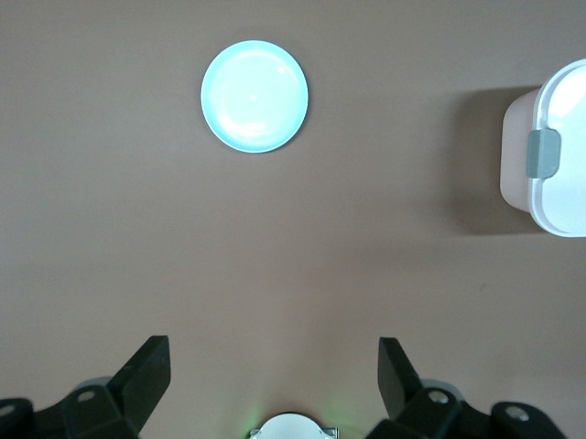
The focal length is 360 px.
true width of the empty light blue plate - 187 mm
depth order the empty light blue plate vs the white box - farther - the empty light blue plate
